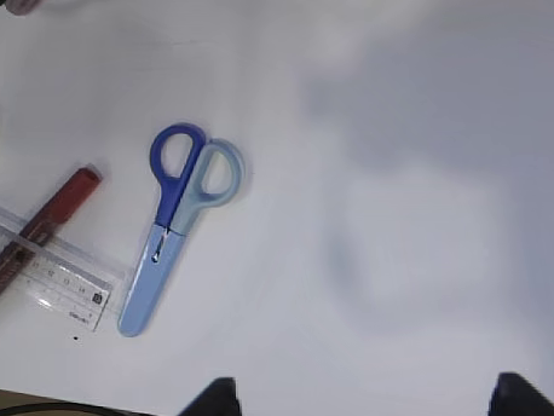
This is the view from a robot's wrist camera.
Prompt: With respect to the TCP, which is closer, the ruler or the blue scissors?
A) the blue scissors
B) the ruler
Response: A

